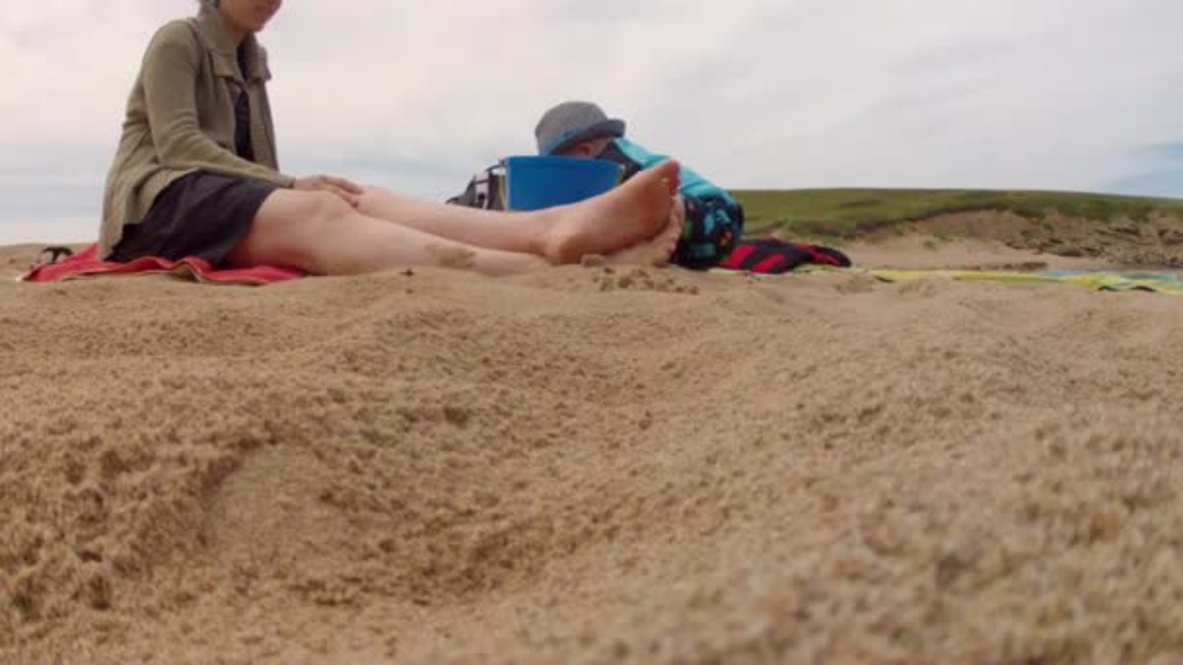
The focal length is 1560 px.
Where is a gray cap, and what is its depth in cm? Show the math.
Position in the image: (574, 127)
Edges: (534, 135), (623, 121)
Apparent size = √((623 - 534)² + (135 - 121)²) = 90 px
Actual size ≈ 24.7 cm
Depth = focal length · actual size / apparent size = 1560 · 24.7 / 90 = 428.1 cm
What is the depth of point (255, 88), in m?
3.854
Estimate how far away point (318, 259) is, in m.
3.393
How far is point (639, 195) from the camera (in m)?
3.396
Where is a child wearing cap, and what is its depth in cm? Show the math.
Position in the image: (611, 144)
Edges: (537, 144), (740, 226)
Apparent size = √((740 - 537)² + (226 - 144)²) = 219 px
Actual size ≈ 59.3 cm
Depth = focal length · actual size / apparent size = 1560 · 59.3 / 219 = 422.4 cm
